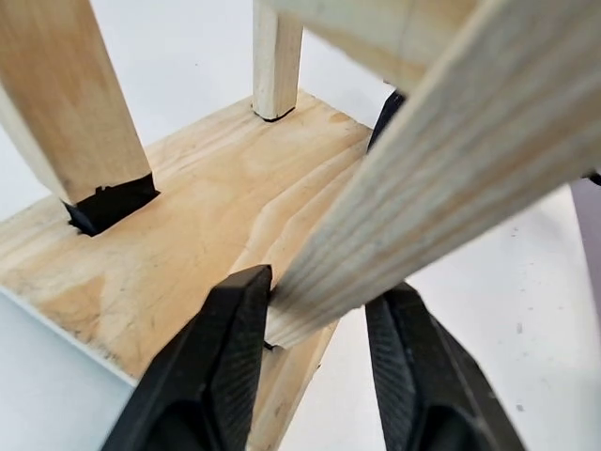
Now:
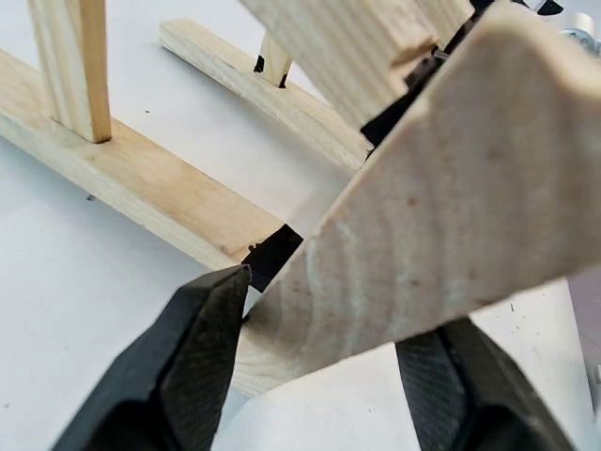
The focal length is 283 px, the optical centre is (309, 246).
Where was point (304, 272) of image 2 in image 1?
moved
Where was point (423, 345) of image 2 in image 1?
on the gripper
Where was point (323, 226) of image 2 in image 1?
moved
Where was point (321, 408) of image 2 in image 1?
out of view
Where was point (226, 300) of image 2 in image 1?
on the gripper
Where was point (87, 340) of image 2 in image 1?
out of view
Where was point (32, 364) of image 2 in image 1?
out of view
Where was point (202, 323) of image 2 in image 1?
on the gripper
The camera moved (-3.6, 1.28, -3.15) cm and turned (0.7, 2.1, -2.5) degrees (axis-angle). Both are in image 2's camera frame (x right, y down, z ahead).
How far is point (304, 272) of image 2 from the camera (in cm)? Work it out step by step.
In image 1: it moved, so can't triangulate
Estimated depth ≈ 7.0 cm
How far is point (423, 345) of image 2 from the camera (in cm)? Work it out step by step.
In image 1: it moves with the camera, so can't triangulate
Estimated depth ≈ 6.5 cm
